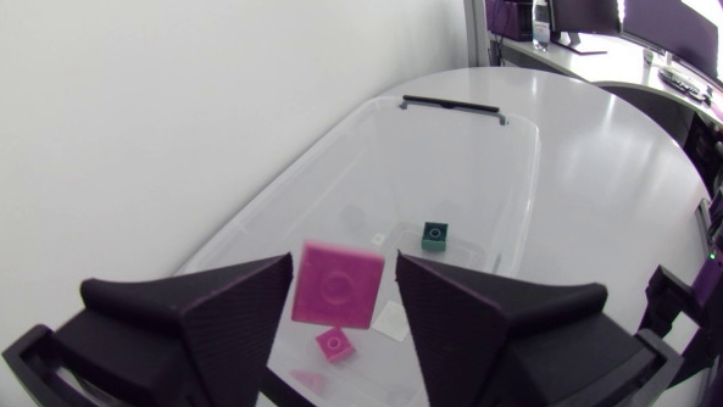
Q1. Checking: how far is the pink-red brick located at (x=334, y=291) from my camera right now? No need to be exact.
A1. 100 mm

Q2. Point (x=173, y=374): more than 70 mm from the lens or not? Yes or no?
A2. no

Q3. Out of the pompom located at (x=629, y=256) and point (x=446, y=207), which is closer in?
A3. This image doesn't seem to have a pompom in it.

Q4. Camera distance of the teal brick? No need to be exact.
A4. 340 mm

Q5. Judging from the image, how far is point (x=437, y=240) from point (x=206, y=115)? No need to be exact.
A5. 401 mm

